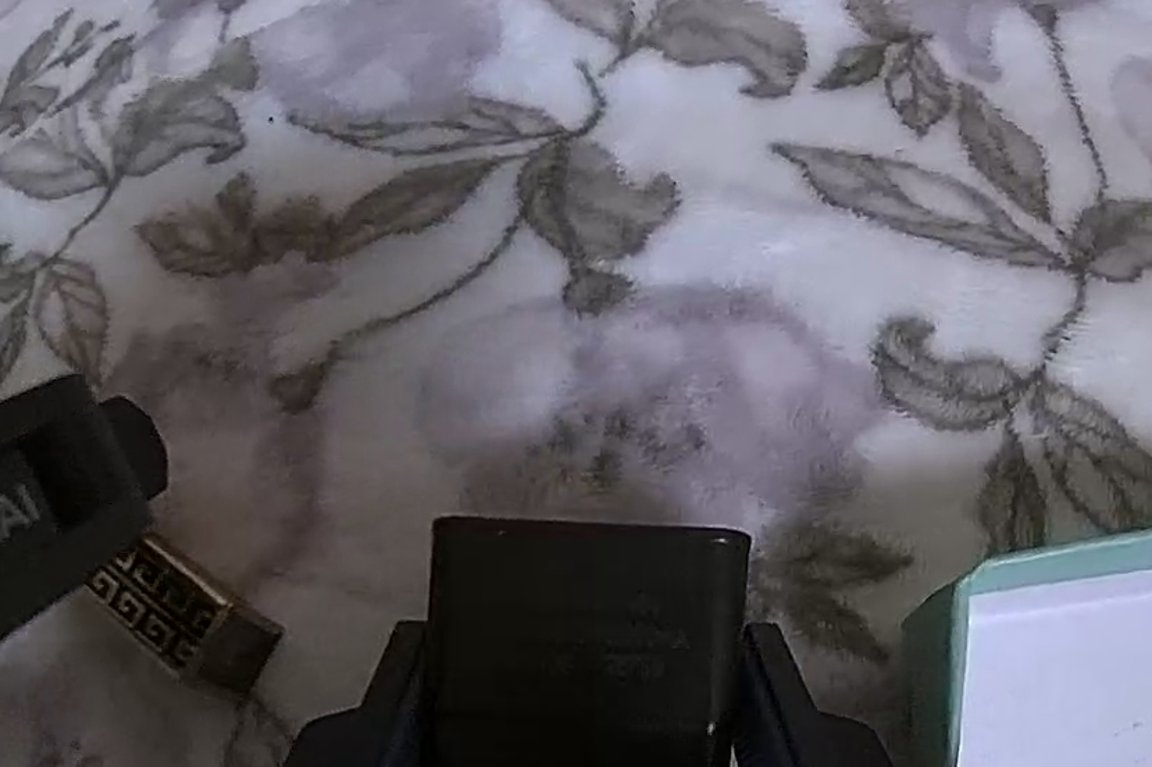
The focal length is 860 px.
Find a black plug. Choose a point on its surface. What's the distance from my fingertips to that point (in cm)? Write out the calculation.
Where the fingertips would meet: at (584, 653), depth ≈ 12.9 cm
Black plug: at (580, 659), depth ≈ 10.2 cm
Ahead = object depth - fingertip depth = 10.2 - 12.9 = -2.7 cm
Right of the fingertips ≈ -0.1 cm
Down from the fingertips ≈ -0.7 cm
Distance = √(ahead² + right² + down²) = √((-2.7)² + (-0.1)² + (-0.7)²) = 2.8 cm
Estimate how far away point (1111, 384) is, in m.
0.135
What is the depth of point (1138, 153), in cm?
15.6
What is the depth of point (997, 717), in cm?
11.5
